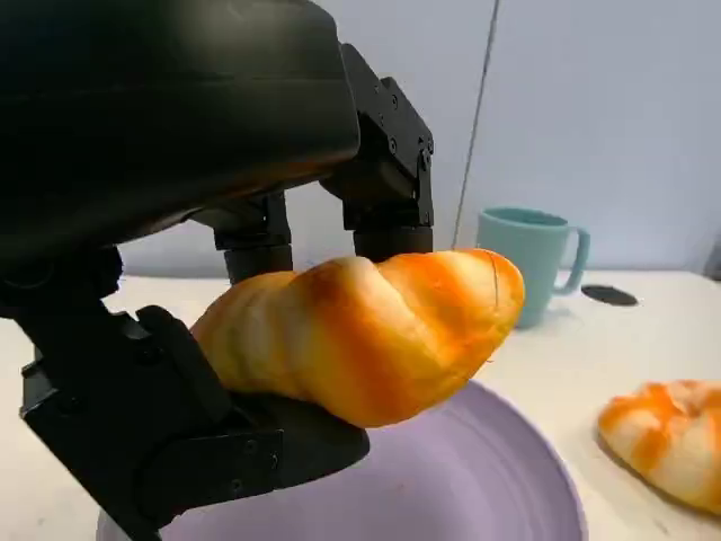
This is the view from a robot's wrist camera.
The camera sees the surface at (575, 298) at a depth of 46 cm.
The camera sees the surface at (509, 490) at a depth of 21 cm.
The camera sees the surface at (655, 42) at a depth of 44 cm.
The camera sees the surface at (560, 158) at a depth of 48 cm.
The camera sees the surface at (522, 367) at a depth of 33 cm.
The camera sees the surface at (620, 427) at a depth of 24 cm.
